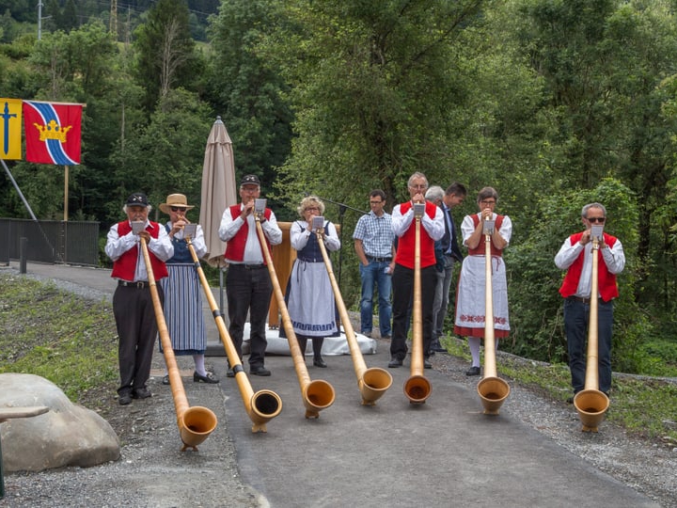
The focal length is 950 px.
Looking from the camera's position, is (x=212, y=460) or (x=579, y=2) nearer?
(x=212, y=460)

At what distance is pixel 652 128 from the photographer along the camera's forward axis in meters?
28.7

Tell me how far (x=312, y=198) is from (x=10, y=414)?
448cm

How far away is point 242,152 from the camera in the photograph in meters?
48.2

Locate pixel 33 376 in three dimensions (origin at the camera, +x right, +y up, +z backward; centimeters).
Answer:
(-221, -89, -689)

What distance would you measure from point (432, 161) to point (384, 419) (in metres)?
12.4

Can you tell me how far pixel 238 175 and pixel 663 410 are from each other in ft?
145

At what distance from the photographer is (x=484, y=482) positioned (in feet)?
19.2

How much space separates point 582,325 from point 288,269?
12.3 feet

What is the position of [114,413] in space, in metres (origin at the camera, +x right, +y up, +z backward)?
(-1.88, -1.34, -7.99)

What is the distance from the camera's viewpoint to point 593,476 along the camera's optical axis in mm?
5982

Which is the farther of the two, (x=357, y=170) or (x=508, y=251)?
(x=357, y=170)

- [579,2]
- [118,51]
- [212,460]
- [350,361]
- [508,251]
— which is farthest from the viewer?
[118,51]

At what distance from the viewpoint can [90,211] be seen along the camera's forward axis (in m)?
50.9

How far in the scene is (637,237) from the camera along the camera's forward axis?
1472 centimetres

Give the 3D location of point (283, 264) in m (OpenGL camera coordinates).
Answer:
(-0.62, -0.12, -10.78)

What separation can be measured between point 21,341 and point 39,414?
11.1m

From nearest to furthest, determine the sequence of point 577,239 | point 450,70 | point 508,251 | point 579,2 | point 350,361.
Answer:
1. point 577,239
2. point 350,361
3. point 508,251
4. point 450,70
5. point 579,2

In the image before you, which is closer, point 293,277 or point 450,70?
point 293,277

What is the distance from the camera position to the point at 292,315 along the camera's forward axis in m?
9.38

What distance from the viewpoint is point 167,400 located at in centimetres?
822

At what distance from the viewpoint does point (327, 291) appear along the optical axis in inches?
368

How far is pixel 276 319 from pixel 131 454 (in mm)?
4556
